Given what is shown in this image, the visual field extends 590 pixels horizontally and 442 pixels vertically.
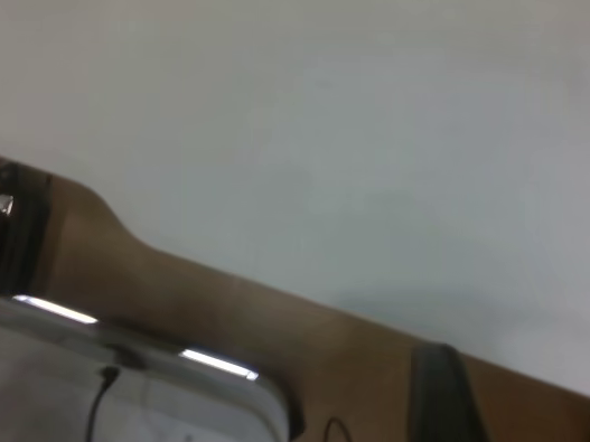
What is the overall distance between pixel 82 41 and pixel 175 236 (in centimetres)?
14.0

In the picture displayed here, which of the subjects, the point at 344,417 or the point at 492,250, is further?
the point at 344,417

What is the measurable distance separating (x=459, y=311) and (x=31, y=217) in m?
1.150

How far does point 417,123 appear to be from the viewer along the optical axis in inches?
16.98

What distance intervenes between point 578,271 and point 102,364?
54.3 centimetres

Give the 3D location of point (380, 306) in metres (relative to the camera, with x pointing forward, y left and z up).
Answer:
(0.423, -0.053, -0.053)

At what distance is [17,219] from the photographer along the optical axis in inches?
54.24

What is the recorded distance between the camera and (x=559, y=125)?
0.429 metres

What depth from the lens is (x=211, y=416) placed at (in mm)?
777

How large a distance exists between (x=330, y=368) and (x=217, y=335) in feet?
0.757

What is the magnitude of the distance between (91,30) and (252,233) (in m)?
0.167

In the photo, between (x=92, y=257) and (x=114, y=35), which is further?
(x=92, y=257)

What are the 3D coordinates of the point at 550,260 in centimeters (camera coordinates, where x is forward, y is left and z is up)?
(42.2, -15.7, -2.4)

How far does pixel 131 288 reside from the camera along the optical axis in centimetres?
136.1

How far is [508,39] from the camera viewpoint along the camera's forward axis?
17.08 inches

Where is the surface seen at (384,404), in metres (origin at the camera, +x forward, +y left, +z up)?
(1.301, -0.171, -0.351)

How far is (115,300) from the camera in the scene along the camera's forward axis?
1.361m

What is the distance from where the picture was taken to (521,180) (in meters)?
0.427

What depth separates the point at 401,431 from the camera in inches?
51.14

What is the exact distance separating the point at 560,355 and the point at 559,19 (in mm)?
210

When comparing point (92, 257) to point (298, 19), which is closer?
point (298, 19)
